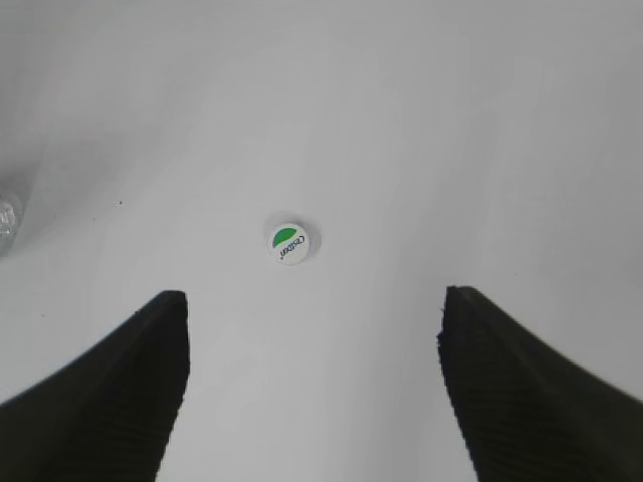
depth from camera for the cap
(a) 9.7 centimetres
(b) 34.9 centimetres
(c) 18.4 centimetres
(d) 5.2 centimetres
b

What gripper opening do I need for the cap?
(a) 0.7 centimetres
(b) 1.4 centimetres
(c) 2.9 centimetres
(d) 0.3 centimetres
c

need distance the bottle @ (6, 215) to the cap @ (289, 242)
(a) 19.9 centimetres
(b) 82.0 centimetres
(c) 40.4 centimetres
a

